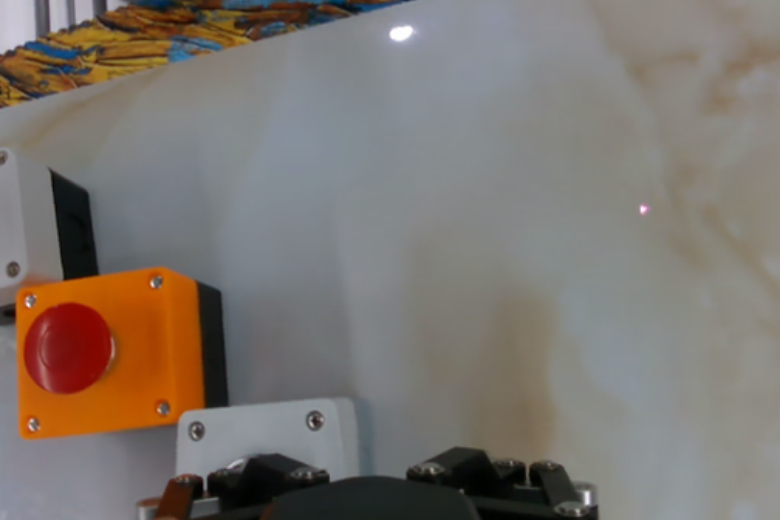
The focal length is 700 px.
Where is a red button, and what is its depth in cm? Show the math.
Position in the image: (68, 339)
Edge pixels: (68, 304), (68, 393)
Span in the image = 393 − 304 = 89 px
Physical span ≈ 3.9 cm
Depth = focal length × physical span / span in the image = 700 × 3.9 / 89 = 30.7 cm
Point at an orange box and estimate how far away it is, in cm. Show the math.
Position in the image: (121, 347)
Edge pixels: (111, 274), (126, 428)
Span in the image = √((126 − 111)² + (428 − 274)²) = 155 px
Physical span ≈ 7.2 cm
Depth = focal length × physical span / span in the image = 700 × 7.2 / 155 = 32.5 cm
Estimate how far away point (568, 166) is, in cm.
36.5
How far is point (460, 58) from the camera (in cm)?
38.7
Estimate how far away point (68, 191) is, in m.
0.39
